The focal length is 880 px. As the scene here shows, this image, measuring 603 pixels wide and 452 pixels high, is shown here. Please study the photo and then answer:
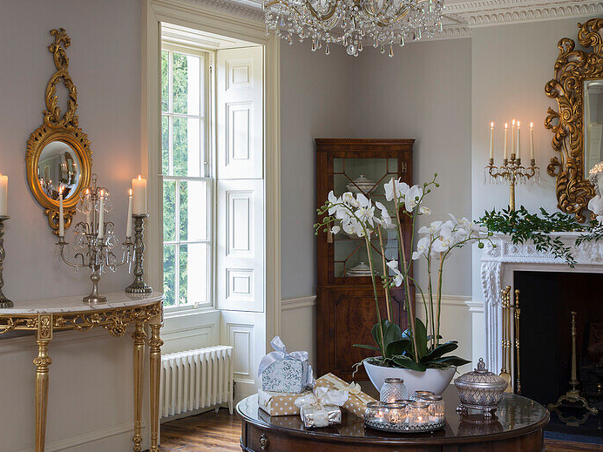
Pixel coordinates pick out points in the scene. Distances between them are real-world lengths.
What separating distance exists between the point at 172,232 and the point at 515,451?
399 cm

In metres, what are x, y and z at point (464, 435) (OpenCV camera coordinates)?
(0.54, 0.69, 2.90)

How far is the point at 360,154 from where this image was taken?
23.3 feet

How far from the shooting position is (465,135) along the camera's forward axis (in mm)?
6990

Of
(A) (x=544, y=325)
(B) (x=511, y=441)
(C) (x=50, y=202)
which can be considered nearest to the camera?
(B) (x=511, y=441)

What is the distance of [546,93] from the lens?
6.40m

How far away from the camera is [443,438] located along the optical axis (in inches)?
113

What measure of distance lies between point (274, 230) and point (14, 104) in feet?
7.85

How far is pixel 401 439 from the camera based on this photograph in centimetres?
286

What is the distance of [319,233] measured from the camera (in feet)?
23.3

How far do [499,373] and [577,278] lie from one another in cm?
91

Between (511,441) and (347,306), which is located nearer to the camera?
(511,441)

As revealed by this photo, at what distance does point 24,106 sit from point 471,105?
3.49m

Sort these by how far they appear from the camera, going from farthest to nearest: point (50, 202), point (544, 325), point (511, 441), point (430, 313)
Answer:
1. point (544, 325)
2. point (50, 202)
3. point (430, 313)
4. point (511, 441)

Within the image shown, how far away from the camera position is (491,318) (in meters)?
6.33

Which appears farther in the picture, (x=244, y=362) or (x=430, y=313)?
(x=244, y=362)

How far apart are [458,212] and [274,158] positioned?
1559 mm

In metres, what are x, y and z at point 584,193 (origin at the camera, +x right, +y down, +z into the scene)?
(2.03, -0.23, 6.27)

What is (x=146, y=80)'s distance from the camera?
5.63 metres

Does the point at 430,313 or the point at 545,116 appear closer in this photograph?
the point at 430,313

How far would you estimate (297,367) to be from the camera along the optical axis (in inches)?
128

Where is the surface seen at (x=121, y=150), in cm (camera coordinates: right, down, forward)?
(-111, -47, 546)

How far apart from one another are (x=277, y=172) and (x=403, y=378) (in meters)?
3.56
